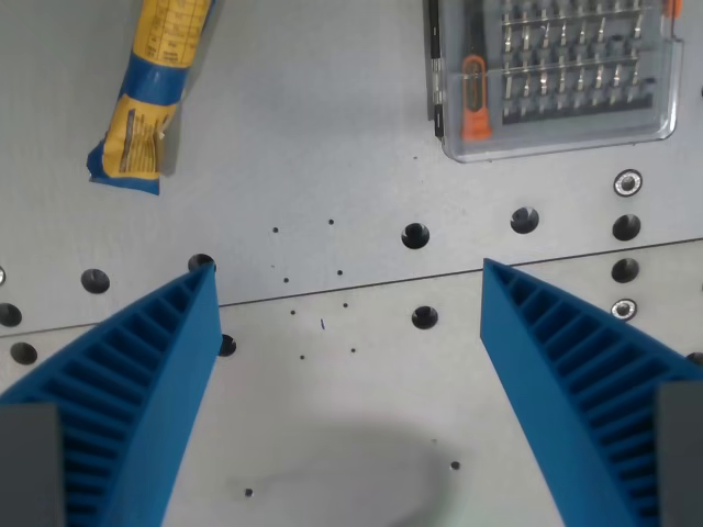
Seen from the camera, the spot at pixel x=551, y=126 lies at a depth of 0.388 m.
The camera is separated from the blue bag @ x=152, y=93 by 0.359 m.
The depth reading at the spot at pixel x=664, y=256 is 0.446 m.
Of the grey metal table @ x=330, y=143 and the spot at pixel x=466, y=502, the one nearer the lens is the grey metal table @ x=330, y=143.
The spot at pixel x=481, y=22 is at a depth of 0.363 m.
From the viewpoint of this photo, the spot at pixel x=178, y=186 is 0.417 m away.
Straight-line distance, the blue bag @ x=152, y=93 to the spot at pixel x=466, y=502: 0.388 m.
